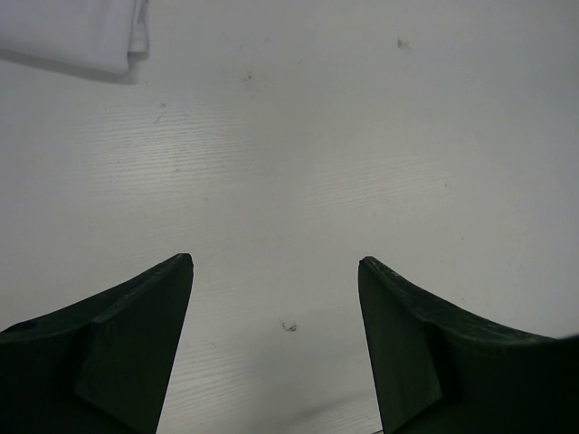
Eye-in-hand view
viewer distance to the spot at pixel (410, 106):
42.1cm.
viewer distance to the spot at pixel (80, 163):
34.2cm.
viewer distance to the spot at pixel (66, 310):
8.8cm.
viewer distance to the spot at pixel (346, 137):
40.2cm.
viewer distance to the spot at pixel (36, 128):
33.5cm.
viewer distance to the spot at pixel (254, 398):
36.8cm.
